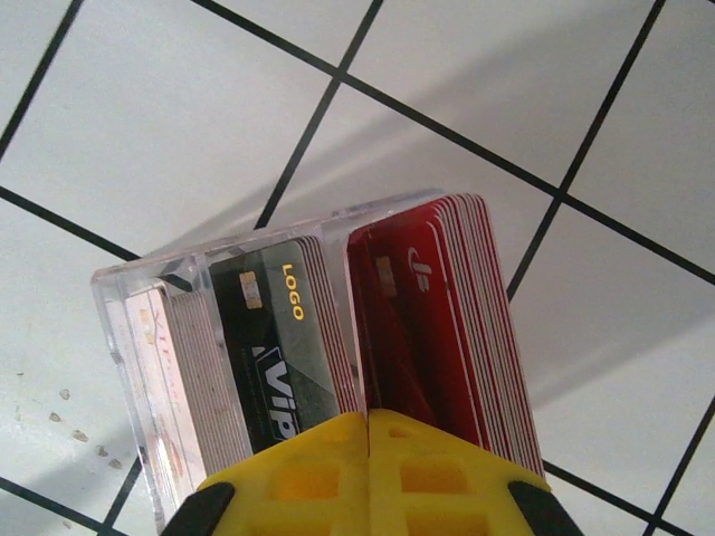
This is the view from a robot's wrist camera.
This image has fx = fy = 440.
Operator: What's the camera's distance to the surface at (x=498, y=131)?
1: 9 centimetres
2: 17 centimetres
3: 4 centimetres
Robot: 2
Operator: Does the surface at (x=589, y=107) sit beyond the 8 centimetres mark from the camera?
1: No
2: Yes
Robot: 2
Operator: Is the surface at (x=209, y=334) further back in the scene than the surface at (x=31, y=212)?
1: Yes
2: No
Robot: 2
